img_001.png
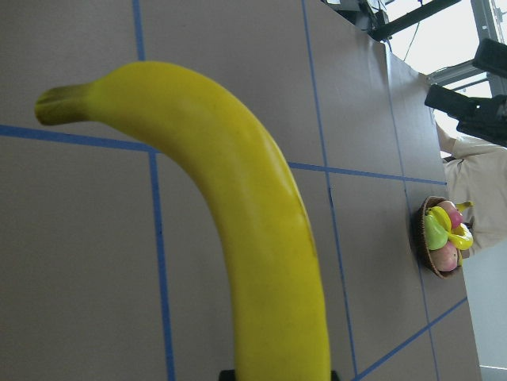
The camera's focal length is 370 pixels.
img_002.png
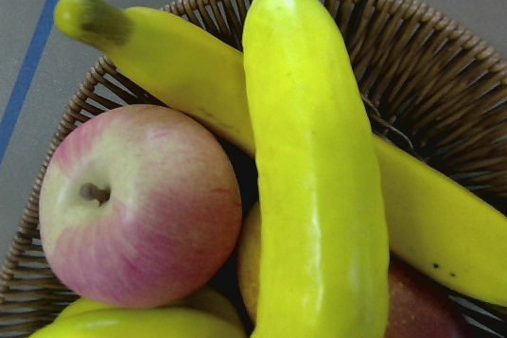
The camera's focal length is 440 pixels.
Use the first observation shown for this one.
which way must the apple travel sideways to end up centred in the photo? left
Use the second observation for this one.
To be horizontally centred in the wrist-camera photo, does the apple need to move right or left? right
